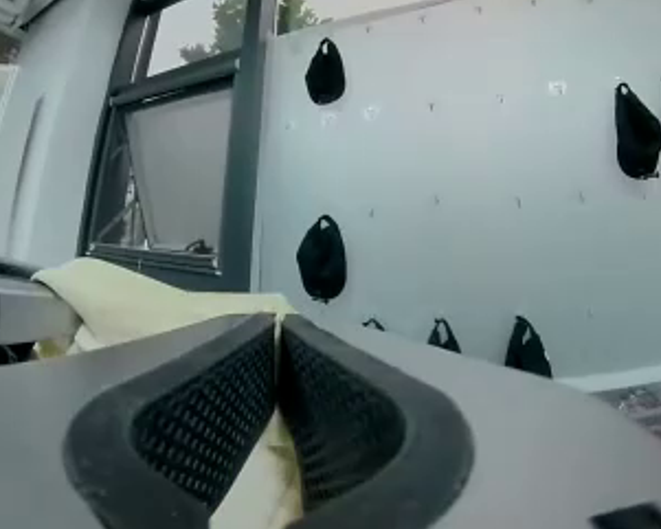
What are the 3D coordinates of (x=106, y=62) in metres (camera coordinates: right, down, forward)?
(-1.168, -0.982, 1.258)

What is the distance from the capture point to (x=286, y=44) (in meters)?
1.064

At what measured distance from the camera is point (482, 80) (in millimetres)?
860

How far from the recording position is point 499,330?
0.892 m

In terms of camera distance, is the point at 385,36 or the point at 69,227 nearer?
the point at 385,36

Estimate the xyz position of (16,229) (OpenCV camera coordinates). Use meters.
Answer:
(-1.428, -0.051, 1.162)

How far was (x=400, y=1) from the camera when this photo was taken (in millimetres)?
933

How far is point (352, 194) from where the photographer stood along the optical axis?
1006 millimetres

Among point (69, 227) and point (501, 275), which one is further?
point (69, 227)

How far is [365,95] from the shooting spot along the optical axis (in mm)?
980

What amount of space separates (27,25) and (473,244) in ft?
10.059

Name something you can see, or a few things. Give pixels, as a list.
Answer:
- cloth [255, 514]

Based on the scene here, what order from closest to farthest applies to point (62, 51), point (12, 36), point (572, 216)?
1. point (572, 216)
2. point (62, 51)
3. point (12, 36)

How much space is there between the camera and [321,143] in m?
1.034

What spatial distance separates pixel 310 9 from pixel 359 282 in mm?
1052

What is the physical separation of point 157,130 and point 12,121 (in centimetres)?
71.1

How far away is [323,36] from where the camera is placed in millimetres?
1013

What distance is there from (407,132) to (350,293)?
1.660 feet
